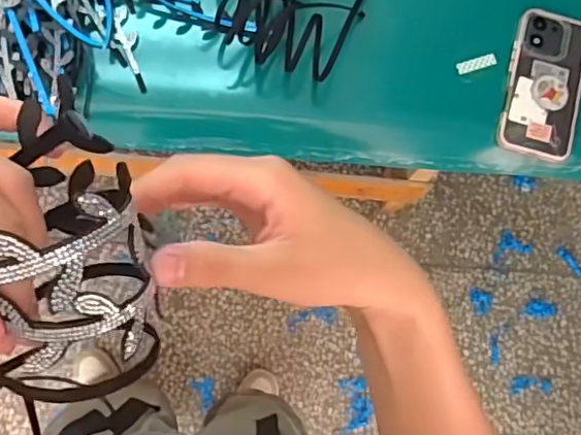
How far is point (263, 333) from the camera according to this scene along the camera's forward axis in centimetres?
130.1

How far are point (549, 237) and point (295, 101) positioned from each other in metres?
0.973

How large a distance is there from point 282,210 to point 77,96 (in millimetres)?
427

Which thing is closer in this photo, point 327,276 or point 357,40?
point 327,276

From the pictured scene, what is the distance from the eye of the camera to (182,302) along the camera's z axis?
1.294 meters

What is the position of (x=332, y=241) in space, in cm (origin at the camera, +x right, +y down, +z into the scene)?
(1.9, 1.1, 25.7)

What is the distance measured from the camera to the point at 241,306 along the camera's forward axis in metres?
1.307

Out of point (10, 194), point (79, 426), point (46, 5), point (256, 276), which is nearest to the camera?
point (10, 194)

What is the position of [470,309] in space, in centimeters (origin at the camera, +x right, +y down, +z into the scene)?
(41.3, 21.4, 134.2)

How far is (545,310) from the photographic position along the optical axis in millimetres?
1354

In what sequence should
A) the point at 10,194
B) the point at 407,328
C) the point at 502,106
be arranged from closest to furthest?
the point at 10,194
the point at 407,328
the point at 502,106

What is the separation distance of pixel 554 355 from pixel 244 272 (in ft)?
4.241

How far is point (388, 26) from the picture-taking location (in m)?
0.667

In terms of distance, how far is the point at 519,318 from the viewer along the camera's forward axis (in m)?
1.346

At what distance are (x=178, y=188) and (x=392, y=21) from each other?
491 millimetres

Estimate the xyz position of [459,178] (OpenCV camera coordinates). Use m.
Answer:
(0.407, -0.091, 1.420)

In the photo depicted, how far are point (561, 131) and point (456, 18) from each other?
175 millimetres

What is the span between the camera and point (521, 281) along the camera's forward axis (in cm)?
136.5

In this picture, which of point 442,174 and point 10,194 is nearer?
point 10,194

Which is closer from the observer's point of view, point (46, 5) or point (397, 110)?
point (46, 5)

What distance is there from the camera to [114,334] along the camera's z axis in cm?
127.2

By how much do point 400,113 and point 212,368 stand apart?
825 millimetres

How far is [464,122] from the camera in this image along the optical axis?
63.8 centimetres
